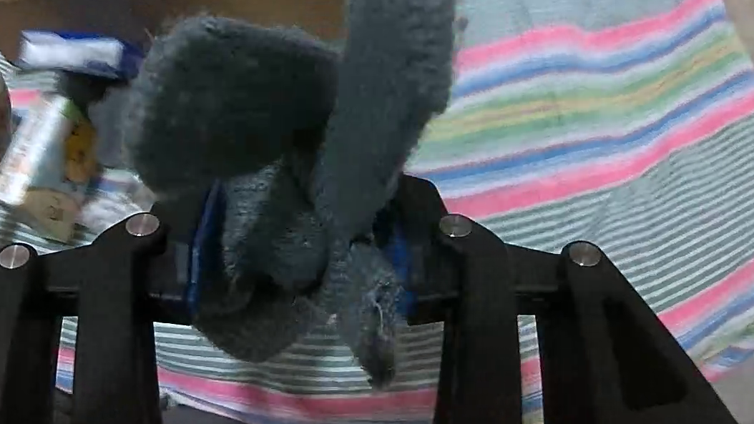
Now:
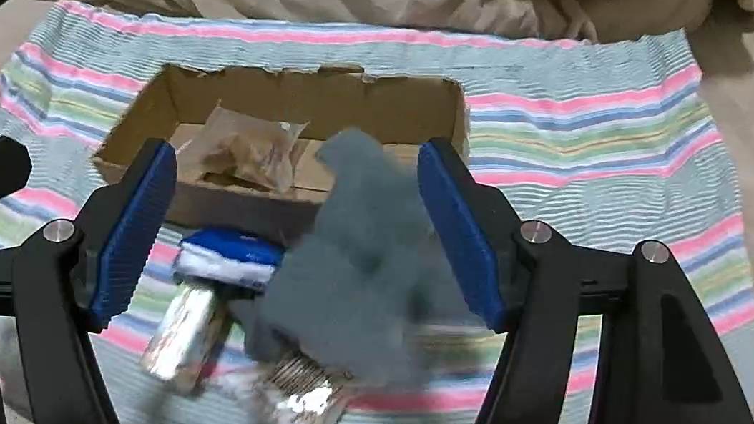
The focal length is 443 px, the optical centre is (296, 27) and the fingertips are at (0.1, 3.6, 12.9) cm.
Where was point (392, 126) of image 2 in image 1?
out of view
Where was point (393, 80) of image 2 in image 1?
out of view
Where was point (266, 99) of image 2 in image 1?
out of view
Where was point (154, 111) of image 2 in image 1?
out of view
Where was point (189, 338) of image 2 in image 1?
[38, 155]
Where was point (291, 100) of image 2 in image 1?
out of view
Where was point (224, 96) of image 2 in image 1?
out of view
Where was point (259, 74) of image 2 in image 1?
out of view
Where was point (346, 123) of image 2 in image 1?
out of view
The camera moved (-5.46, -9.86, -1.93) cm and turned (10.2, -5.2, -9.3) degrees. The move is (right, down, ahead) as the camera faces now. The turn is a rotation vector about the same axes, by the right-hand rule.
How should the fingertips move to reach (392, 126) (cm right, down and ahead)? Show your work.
Match in image 1: out of view, so can't triangulate
Depth by eye ≈ 34.2 cm
Right of the camera ≈ 7.6 cm
Down from the camera ≈ 7.9 cm
From the fingertips = (right, down, depth) − fingertips = (7.6, 7.9, 34.2) − (0.1, 3.6, 12.9) = (7.5, 4.3, 21.3) cm
If I closed now, would that point be between the fingertips? no
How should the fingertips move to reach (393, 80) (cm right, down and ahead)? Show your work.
Match in image 1: out of view, so can't triangulate
Depth by eye ≈ 32.7 cm
Right of the camera ≈ 7.3 cm
Down from the camera ≈ 4.0 cm
From the fingertips = (right, down, depth) − fingertips = (7.3, 4.0, 32.7) − (0.1, 3.6, 12.9) = (7.2, 0.4, 19.8) cm
If I closed now, would that point be between the fingertips? no
